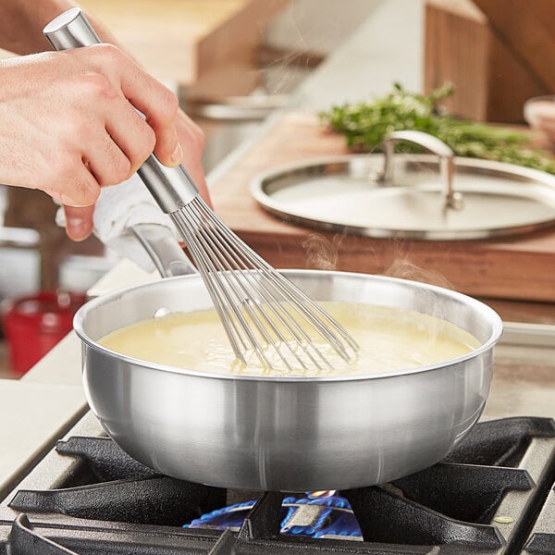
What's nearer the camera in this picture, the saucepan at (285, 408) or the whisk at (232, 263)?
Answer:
Should be the saucepan.
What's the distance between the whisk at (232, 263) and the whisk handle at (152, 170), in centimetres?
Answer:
~8.7 centimetres
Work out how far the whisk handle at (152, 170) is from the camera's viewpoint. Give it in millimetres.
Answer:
884 millimetres or so.
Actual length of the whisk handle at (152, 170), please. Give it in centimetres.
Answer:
That's around 13.3 centimetres.
